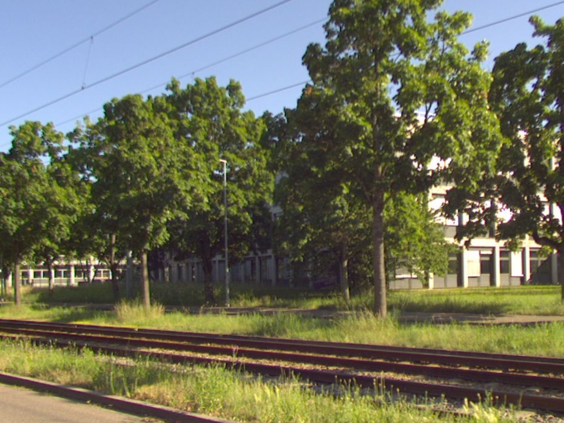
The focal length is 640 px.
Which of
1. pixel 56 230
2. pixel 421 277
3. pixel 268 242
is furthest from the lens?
pixel 268 242

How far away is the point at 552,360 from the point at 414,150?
21.5 feet

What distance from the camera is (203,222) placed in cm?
3819

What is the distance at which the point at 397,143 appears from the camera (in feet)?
53.2

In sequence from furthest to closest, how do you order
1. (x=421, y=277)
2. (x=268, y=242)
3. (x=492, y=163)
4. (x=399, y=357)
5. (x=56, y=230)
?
(x=268, y=242) > (x=421, y=277) > (x=56, y=230) > (x=492, y=163) > (x=399, y=357)

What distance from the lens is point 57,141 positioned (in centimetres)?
3351

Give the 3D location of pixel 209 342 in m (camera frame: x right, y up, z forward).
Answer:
(-1.94, -3.43, 17.21)

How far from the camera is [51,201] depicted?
106 feet

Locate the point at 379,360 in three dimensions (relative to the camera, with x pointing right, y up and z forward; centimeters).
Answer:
(201, -298, 1295)

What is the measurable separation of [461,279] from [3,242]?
33576 mm

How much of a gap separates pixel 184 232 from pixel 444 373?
3033 cm

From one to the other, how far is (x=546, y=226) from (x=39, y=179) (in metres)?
25.0

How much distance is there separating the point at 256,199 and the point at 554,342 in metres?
32.4

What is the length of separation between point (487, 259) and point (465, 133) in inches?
1950

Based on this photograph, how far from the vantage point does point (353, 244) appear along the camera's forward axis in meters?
38.3

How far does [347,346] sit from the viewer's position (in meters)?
14.9

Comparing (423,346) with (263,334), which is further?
(263,334)

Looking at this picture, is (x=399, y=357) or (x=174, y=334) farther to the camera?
(x=174, y=334)

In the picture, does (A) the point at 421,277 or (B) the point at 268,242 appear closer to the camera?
(A) the point at 421,277

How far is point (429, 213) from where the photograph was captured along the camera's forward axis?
43.6 meters

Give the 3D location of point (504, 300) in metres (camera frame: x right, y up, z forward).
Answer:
(11.48, -4.43, 32.41)

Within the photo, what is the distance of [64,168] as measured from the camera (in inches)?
1912

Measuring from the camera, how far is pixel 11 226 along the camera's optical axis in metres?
30.8
